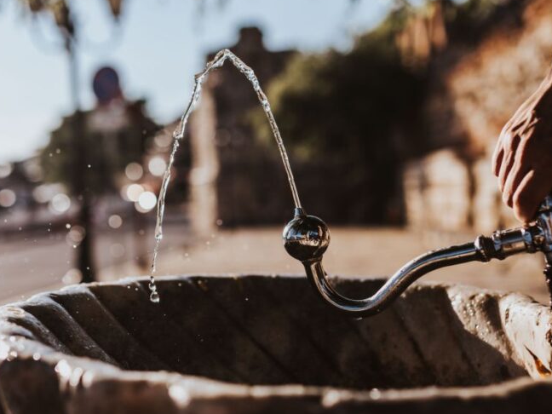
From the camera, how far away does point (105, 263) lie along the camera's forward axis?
1231 centimetres

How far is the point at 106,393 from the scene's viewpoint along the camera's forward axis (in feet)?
2.23

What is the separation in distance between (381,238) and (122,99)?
6374 mm

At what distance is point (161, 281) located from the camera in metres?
1.41

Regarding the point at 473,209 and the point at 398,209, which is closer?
the point at 473,209

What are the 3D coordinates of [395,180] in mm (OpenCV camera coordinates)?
(3619, -808, 19837)

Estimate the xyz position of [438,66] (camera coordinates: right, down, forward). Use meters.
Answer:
(3.93, -3.39, 15.97)

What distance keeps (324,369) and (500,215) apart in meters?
8.99

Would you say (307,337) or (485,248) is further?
(307,337)

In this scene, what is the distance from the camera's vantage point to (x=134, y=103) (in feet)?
38.5

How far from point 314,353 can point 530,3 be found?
10.8m

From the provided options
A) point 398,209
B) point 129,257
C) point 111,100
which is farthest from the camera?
point 398,209

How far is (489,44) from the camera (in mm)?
12421

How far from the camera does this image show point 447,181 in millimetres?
12356

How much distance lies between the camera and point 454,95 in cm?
1442

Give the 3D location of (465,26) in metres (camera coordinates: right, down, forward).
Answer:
(4.07, -3.86, 14.19)

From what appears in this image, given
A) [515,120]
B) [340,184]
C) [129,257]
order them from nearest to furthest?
[515,120] → [129,257] → [340,184]

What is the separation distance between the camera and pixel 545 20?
10104mm

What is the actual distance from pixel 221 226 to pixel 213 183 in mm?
2873

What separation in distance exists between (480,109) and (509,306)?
12.4 m

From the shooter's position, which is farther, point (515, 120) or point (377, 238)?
point (377, 238)

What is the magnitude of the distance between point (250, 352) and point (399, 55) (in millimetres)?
18094

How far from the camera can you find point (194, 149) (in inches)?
1271
